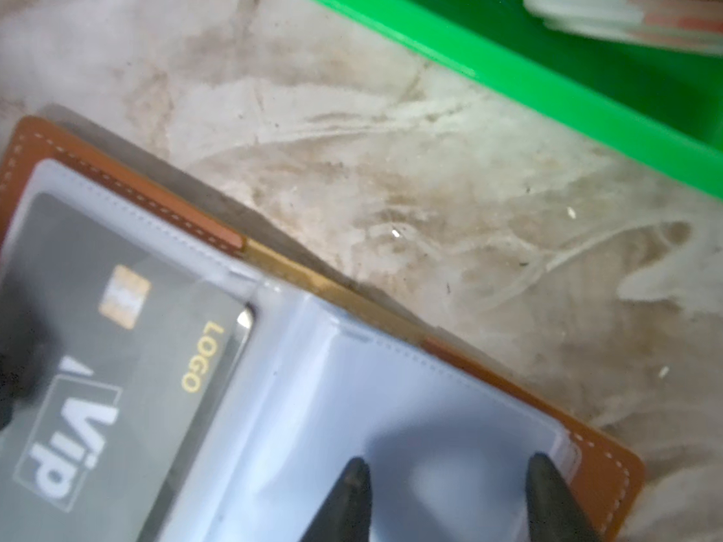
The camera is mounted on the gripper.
Prompt: Which is more close to camera, the spot at (67, 413) or the spot at (603, 323)? Answer in a sentence.
Response: Looking at the spot at (67, 413) and the spot at (603, 323), the camera sits closer to the spot at (603, 323).

Prompt: Report the depth value at the spot at (168, 234). In cm, please. Answer in a sentence.
Response: In camera coordinates, the spot at (168, 234) has a depth of 10.6 cm.

Prompt: Give me the range from the camera to the spot at (15, 304). In cm, please. Answer in a sentence.
Response: In this image, the depth of the spot at (15, 304) is roughly 11.6 cm.

